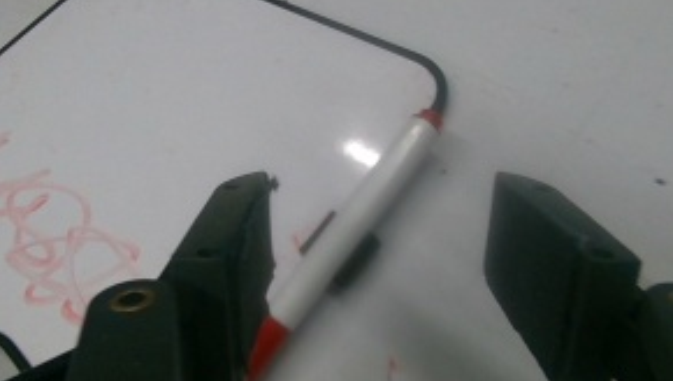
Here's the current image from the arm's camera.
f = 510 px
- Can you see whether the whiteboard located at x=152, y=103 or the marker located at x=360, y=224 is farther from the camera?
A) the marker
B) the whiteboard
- B
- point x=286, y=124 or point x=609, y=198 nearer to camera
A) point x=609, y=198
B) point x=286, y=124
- A
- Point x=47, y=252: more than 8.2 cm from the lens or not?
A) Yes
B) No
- A
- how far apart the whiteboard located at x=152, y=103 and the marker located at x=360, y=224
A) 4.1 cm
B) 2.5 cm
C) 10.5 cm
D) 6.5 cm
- C
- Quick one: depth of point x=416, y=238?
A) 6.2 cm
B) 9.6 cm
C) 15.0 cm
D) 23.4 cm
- C
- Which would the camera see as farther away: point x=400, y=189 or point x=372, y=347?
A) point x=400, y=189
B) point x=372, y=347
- A
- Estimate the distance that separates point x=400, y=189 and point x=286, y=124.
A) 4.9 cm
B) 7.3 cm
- A
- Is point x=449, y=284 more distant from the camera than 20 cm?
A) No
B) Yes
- A
